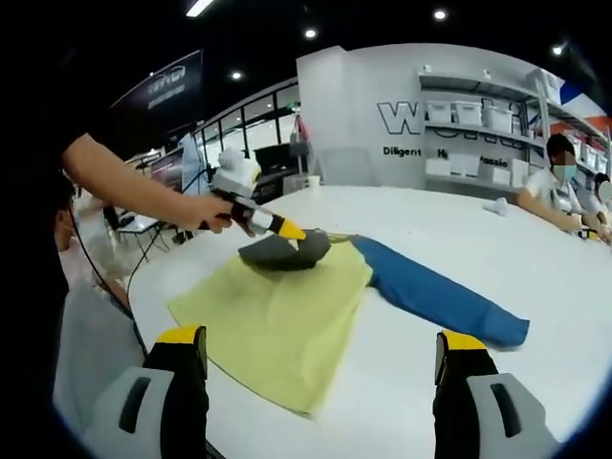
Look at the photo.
I need to know if pixel (352,67) is closer than 100 centimeters to the camera. Reply YES or NO.
=> NO
What's the straight distance from pixel (352,67) over to pixel (279,359)? Reply in plain English.
=> The distance is about 317.9 centimeters.
whats closer to the camera pixel (311,282) or pixel (337,138)
Reply in plain English.
=> The closer one is pixel (311,282).
Find the distance between pixel (297,357) and the camera. Reply in plain English.
=> It's roughly 22.5 centimeters from the lens.
Estimate the distance between the camera and pixel (461,230). Reply in plain English.
=> Depth: 49.1 centimeters.
Tell me: pixel (279,359) or pixel (314,272), which is nearer the camera? Reply in plain English.
=> Pixel (279,359) is closer to the camera.
